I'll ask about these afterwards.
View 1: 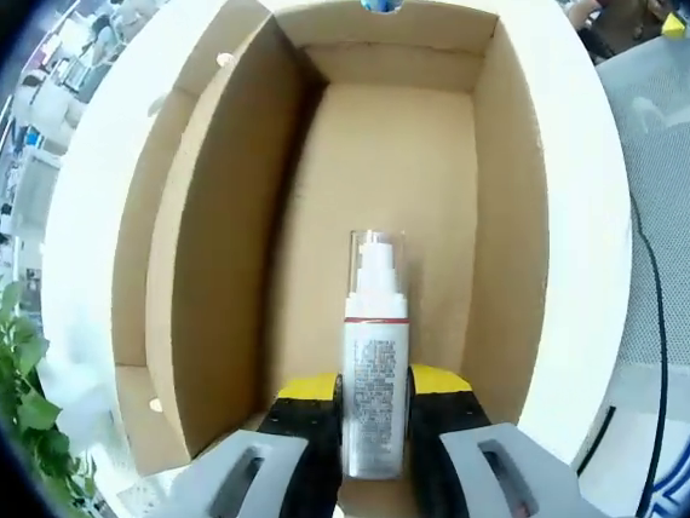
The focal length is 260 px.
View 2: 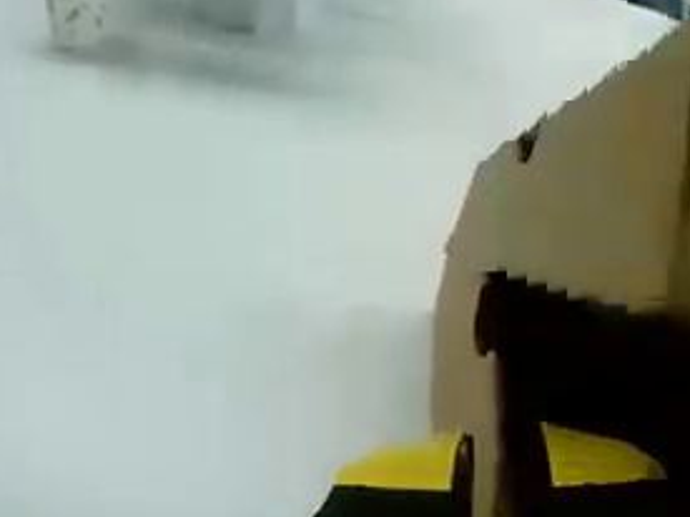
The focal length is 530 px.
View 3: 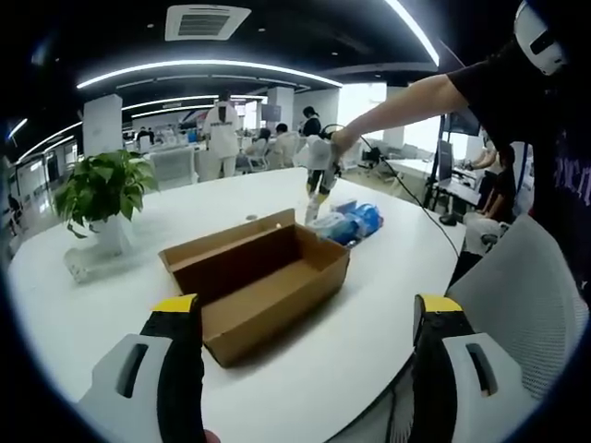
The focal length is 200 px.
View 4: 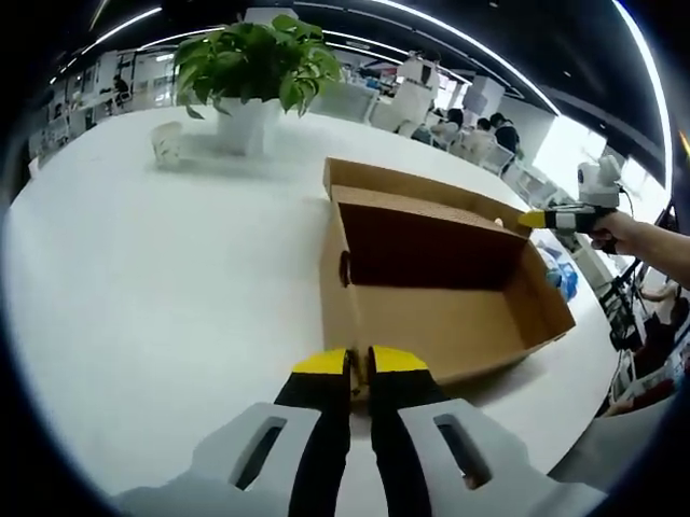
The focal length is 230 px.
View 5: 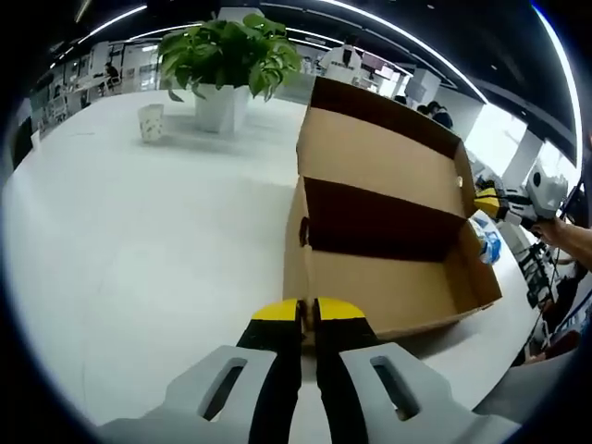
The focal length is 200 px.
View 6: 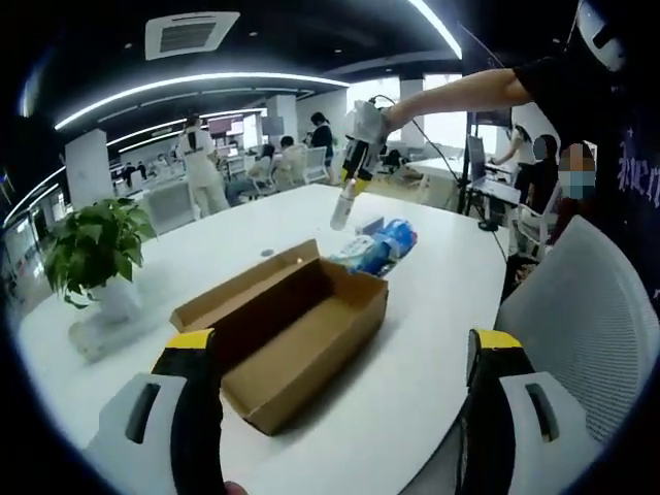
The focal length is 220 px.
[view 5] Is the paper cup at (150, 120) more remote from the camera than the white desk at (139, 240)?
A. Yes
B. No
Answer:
A.
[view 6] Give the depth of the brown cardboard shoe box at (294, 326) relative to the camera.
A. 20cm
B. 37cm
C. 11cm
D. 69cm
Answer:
B.
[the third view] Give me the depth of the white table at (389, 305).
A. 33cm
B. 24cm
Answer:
A.
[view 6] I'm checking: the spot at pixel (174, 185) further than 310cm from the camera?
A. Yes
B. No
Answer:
B.
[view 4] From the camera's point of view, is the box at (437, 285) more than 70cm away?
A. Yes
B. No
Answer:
B.
